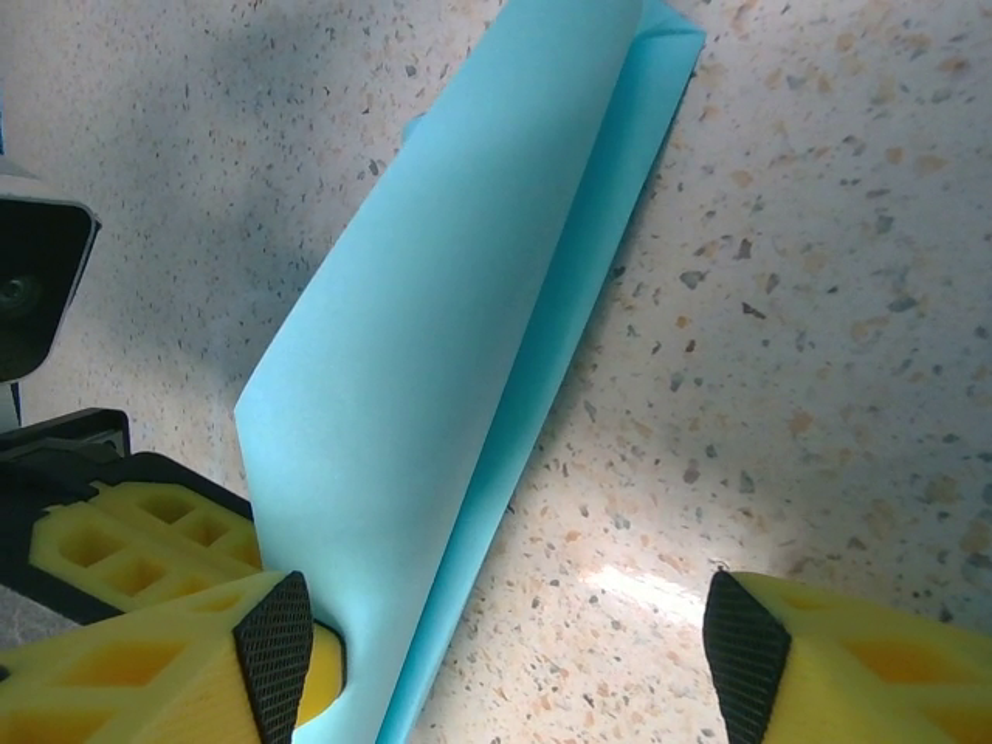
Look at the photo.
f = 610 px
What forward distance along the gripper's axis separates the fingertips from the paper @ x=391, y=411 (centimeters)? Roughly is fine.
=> 2 centimeters
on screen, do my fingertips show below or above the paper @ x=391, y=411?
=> below
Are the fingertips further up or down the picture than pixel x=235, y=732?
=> up
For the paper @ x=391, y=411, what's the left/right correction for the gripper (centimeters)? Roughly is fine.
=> 2 centimeters to the left
